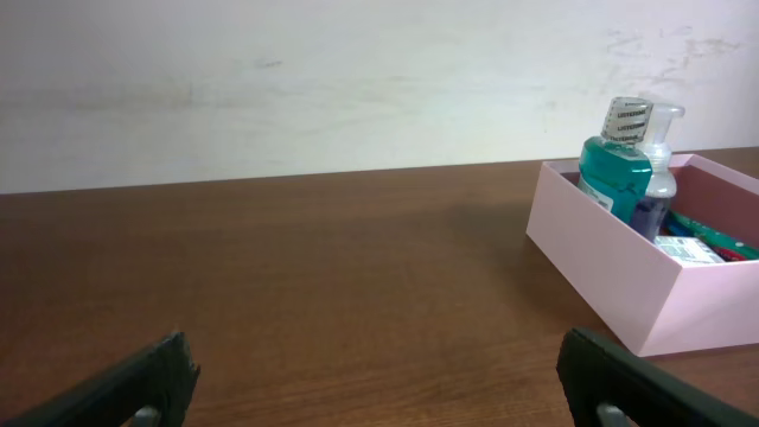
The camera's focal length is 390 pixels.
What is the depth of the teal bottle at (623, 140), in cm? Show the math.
True size ~ 9.4 cm
Edge pixels: (603, 207), (636, 99)
Size in pixels = sqrt((636 - 603)**2 + (207 - 99)**2) = 113 px
Distance = focal length * true size / size in pixels = 390 * 9.4 / 113 = 32.4 cm
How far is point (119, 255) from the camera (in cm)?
42.9
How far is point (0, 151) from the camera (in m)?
0.538
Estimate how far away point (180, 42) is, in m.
0.511
